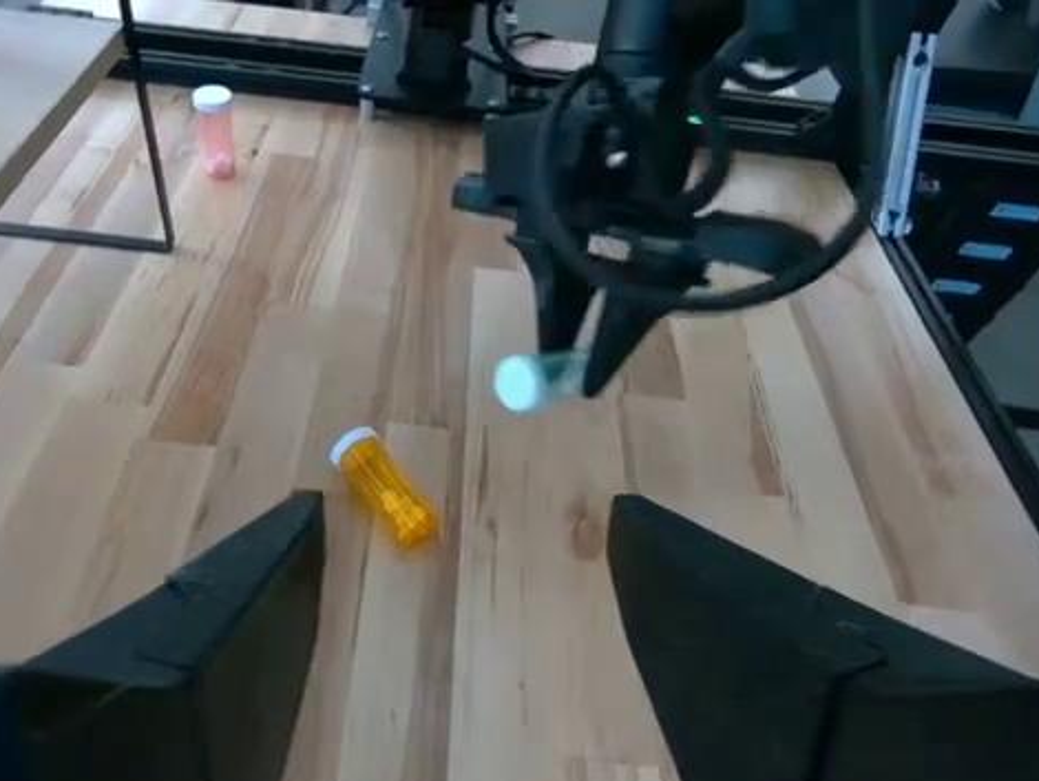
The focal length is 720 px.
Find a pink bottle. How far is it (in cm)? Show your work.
Pixel: (213, 98)
Edge pixels: (211, 84), (218, 177)
Apparent size = √((218 - 211)² + (177 - 84)²) = 93 px
Actual size ≈ 6.3 cm
Depth = focal length · actual size / apparent size = 720 · 6.3 / 93 = 48.8 cm
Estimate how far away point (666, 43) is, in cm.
28.3
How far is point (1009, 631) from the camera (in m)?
0.341
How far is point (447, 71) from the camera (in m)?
0.593
